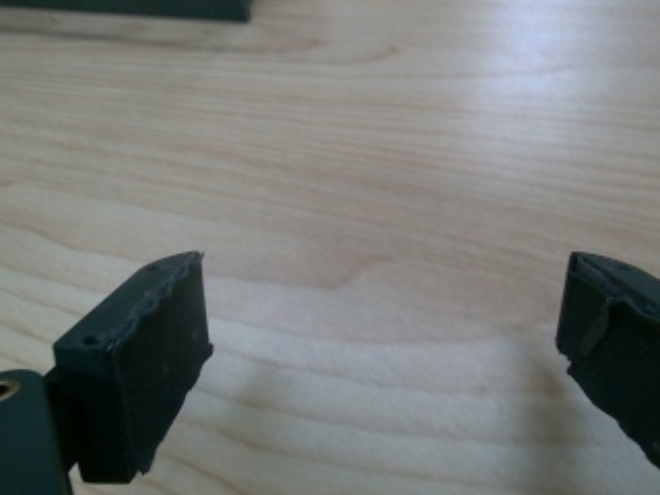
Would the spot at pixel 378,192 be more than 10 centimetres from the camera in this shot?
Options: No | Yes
Yes
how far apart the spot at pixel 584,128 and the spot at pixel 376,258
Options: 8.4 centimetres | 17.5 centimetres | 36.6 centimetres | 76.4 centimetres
8.4 centimetres
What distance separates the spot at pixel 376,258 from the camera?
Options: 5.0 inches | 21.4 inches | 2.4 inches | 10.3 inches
5.0 inches
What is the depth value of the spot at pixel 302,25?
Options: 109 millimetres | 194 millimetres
194 millimetres
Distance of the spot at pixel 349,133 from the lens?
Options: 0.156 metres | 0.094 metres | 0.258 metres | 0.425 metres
0.156 metres
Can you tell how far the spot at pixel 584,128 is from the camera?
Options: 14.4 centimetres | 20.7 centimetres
14.4 centimetres
